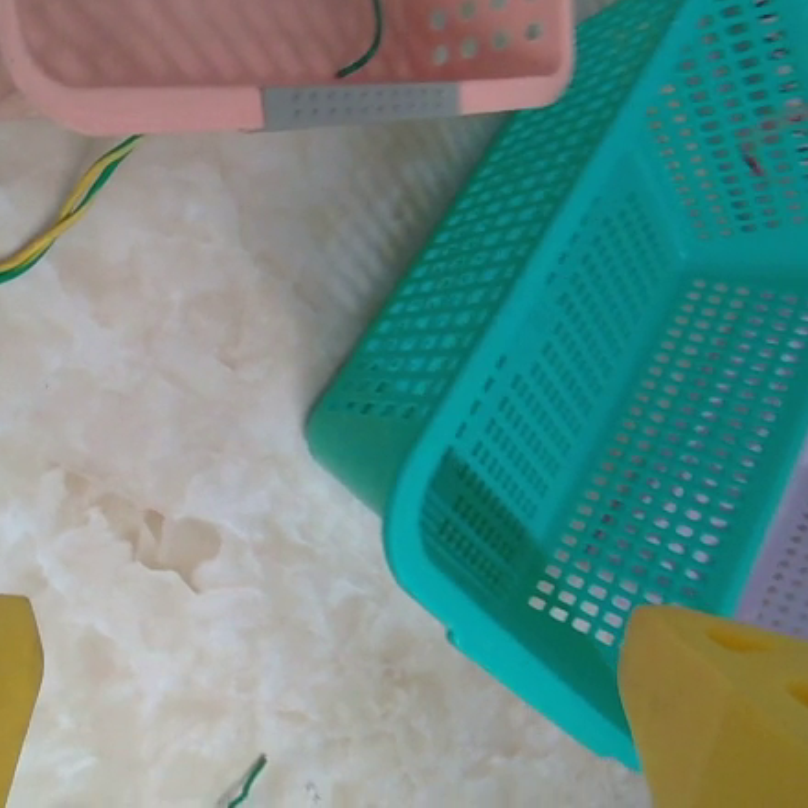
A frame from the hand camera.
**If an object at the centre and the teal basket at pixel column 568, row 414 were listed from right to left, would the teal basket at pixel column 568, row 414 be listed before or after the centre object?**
before

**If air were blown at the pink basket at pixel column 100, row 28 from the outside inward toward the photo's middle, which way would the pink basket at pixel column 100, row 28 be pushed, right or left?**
right

